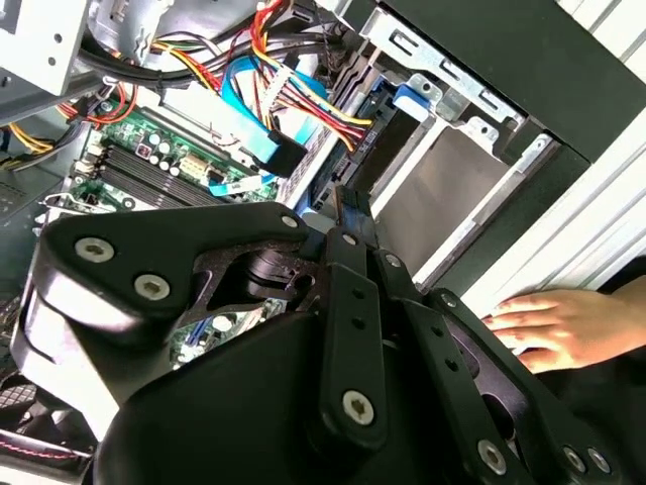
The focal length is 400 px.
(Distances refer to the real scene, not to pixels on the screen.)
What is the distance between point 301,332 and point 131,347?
0.033 m

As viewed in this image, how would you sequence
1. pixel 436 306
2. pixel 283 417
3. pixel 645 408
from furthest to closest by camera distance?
pixel 645 408, pixel 436 306, pixel 283 417

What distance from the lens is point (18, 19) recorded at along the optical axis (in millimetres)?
159

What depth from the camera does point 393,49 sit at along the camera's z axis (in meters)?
0.162

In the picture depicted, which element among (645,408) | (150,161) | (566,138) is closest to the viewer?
(566,138)

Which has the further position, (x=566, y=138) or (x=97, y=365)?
(x=566, y=138)

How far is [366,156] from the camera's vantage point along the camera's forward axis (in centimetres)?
19.7

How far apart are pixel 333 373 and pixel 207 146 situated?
1.016 feet

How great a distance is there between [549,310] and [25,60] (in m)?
0.474

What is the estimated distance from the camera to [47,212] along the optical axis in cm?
33.6

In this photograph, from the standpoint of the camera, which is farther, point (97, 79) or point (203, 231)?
point (97, 79)

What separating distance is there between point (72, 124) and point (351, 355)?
0.337m

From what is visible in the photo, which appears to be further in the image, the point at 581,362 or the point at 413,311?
the point at 581,362

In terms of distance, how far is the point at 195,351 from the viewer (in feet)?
1.472

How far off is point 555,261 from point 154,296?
0.453 m

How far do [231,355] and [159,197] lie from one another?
1.027 ft

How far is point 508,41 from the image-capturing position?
0.158 meters

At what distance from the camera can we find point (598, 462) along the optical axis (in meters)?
0.082

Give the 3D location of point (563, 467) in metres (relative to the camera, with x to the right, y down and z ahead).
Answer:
(0.047, 0.044, 0.077)

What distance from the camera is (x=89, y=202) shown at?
1.145 ft

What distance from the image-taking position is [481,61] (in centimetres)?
16.1

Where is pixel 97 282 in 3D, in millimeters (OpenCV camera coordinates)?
(-37, 7, 65)

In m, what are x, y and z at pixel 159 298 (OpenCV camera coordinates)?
(-0.028, 0.010, 0.069)
